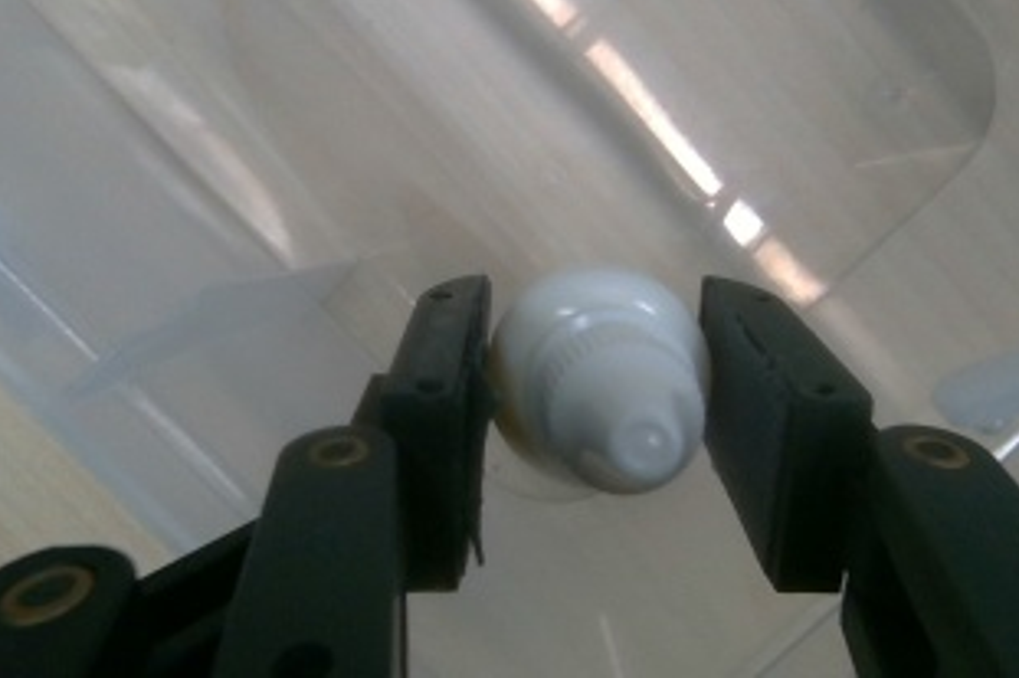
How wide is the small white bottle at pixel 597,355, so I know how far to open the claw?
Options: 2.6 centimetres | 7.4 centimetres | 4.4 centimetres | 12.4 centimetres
2.6 centimetres

